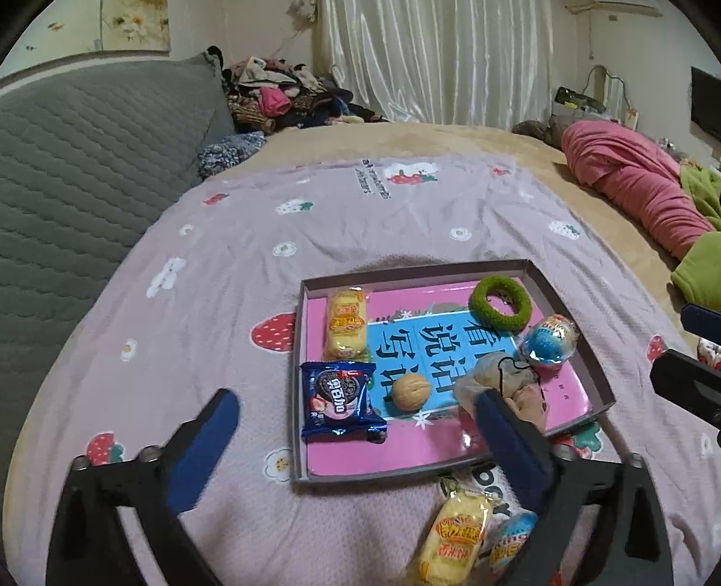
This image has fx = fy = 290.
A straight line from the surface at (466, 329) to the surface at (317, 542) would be 258 mm long.
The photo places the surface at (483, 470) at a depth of 196 mm.
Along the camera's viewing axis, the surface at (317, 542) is 158 mm out.
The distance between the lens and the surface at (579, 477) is 50 mm.
